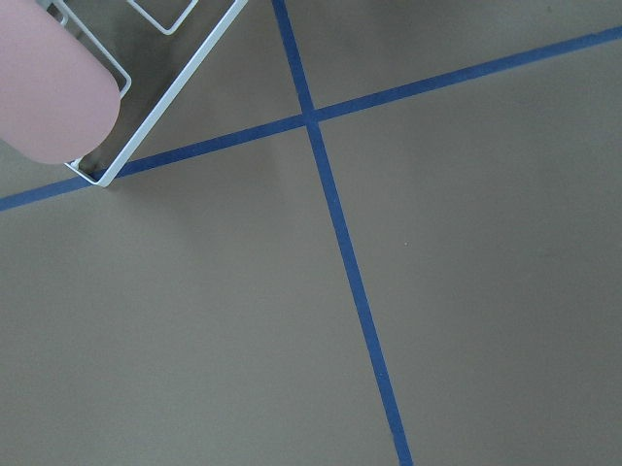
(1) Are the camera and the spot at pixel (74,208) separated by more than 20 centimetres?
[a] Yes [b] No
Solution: [a] Yes
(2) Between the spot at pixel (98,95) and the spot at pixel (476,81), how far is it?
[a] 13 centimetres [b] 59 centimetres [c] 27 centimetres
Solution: [c] 27 centimetres
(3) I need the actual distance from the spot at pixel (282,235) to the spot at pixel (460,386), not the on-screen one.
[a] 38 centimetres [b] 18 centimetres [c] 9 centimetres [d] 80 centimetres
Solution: [b] 18 centimetres
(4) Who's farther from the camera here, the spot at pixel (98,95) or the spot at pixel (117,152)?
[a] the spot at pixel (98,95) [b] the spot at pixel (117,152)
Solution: [b] the spot at pixel (117,152)
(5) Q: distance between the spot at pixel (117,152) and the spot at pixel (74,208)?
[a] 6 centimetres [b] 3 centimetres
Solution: [a] 6 centimetres
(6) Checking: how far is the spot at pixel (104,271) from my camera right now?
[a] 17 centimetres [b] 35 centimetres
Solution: [b] 35 centimetres
